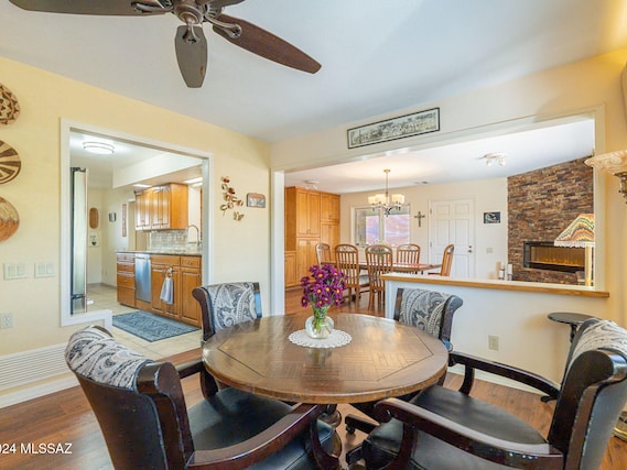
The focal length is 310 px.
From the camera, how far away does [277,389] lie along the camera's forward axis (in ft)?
3.42

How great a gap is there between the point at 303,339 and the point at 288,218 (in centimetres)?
574

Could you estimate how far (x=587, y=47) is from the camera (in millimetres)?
1877

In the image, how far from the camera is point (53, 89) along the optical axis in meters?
2.43

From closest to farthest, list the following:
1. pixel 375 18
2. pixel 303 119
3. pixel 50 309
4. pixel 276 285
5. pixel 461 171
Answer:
1. pixel 375 18
2. pixel 50 309
3. pixel 303 119
4. pixel 276 285
5. pixel 461 171

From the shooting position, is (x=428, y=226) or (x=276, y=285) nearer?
(x=276, y=285)

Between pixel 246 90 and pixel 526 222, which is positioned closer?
pixel 246 90

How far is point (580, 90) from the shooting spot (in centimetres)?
202

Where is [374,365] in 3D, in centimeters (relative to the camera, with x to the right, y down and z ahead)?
(24, 52, 121)

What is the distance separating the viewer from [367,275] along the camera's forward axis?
16.1ft

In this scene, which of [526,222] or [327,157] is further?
[526,222]

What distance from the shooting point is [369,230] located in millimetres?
7864

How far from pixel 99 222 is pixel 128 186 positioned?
114 inches

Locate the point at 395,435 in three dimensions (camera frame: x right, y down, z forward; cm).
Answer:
(31, 75, 113)

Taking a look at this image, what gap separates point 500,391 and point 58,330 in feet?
11.4

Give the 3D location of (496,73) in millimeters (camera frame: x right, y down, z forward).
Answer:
(1348, -1190, 2176)

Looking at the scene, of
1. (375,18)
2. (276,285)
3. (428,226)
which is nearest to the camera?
(375,18)

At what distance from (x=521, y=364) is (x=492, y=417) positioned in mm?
1453

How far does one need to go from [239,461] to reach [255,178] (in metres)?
3.30

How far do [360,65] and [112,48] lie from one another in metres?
1.65

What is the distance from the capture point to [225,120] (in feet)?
10.8

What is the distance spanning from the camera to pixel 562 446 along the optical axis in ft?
2.62

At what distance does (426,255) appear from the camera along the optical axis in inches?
272
